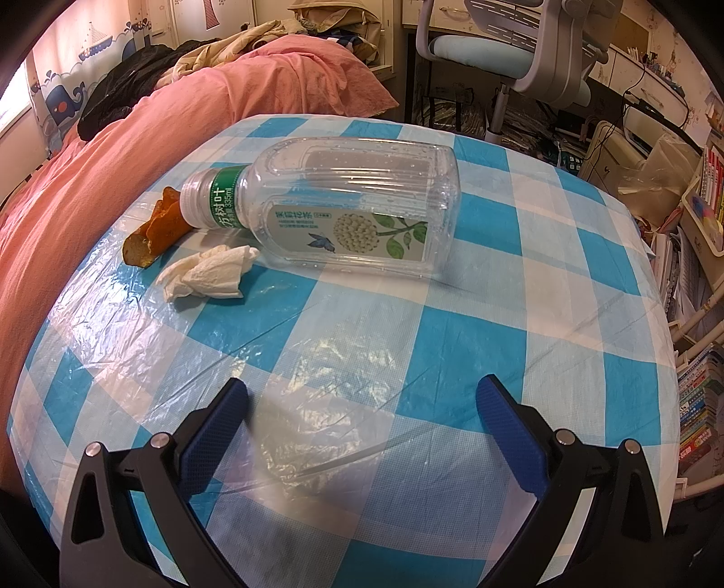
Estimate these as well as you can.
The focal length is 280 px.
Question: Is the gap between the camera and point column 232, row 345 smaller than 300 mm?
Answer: Yes

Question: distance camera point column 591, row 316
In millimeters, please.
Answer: 123

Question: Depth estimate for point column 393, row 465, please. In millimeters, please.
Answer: 92

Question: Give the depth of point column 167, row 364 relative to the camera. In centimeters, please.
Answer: 11

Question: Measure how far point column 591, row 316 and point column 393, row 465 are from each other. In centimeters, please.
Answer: 14

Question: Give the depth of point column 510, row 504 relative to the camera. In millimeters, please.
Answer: 78

